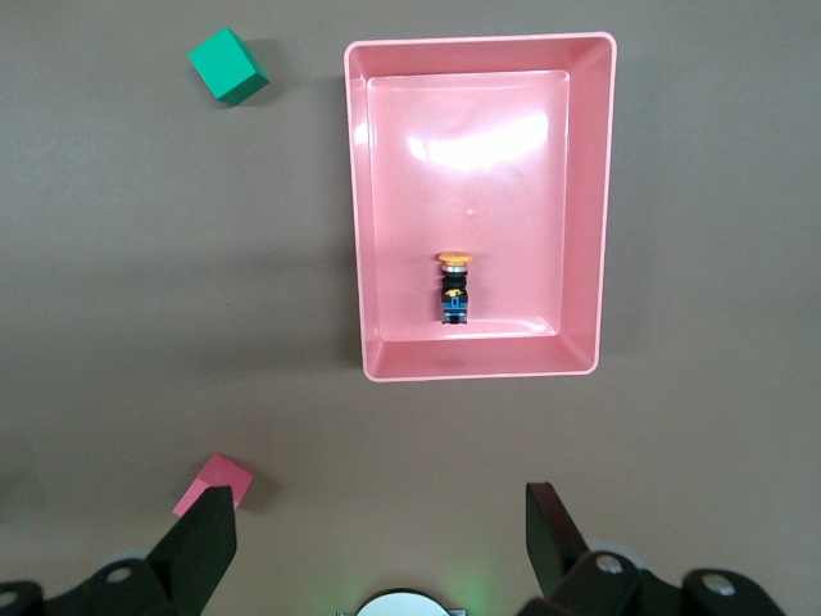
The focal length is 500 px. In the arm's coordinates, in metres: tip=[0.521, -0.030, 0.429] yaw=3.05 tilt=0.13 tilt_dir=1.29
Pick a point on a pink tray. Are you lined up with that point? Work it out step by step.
Pink tray: at (590, 193)
Spot straight below the gripper: (409, 271)
Offset right in the image ≈ 0.184 m
Offset up in the image ≈ 0.089 m
Image right, in the arm's axes = (cos(yaw), sin(yaw)) = (cos(3.05), sin(3.05)) = (-0.996, 0.091)
Image up, in the arm's axes = (-sin(yaw), cos(yaw)) = (-0.091, -0.996)
Move = offset right · image right + offset up · image up = 0.184 · (-0.996, 0.091) + 0.089 · (-0.091, -0.996) = (-0.191, -0.072) m
Goal = tip + move = (0.521, -0.030) + (-0.191, -0.072) = (0.330, -0.102) m
Length of the move = √((-0.191)² + (-0.072)²) = 0.204 m
Lined up (within 0.02 m)? 0.204 ≥ 0.02, so no
